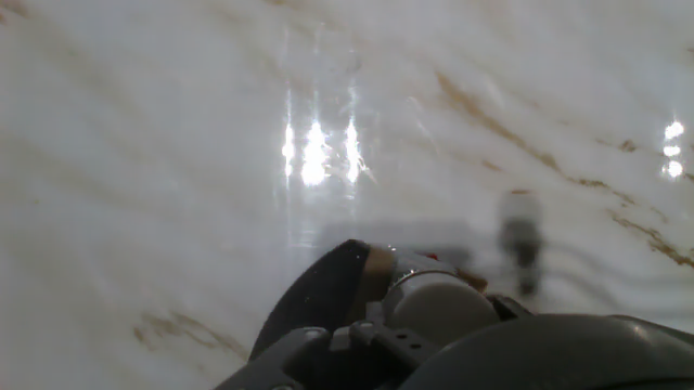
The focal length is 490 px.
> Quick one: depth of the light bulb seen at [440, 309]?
Roughly 7.6 inches.
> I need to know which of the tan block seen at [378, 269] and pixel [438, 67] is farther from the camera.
I'd go with pixel [438, 67].
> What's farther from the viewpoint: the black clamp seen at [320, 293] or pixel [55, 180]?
Pixel [55, 180] is deeper.
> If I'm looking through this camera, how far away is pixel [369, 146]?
12.2 inches or so.
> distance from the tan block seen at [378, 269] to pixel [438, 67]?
Somewhere around 5.5 inches.
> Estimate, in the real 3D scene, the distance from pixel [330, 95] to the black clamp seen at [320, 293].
I'd say 5.0 inches.
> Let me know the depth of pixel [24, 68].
It's 11.9 inches away.
